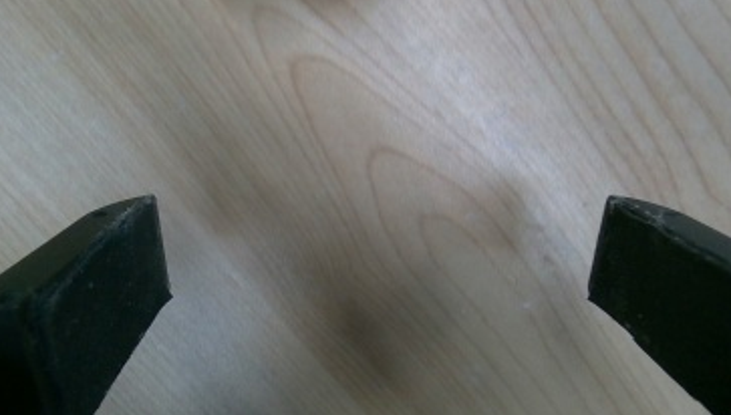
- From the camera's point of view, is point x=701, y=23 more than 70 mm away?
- Yes.
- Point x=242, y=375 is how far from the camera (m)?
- Roughly 0.118 m.
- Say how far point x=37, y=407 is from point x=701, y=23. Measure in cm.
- Roughly 15.7 cm.
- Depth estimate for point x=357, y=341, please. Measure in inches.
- Roughly 4.7 in.
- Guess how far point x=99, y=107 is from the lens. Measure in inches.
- Roughly 4.2 in.
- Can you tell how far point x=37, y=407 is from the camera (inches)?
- Roughly 2.2 in.
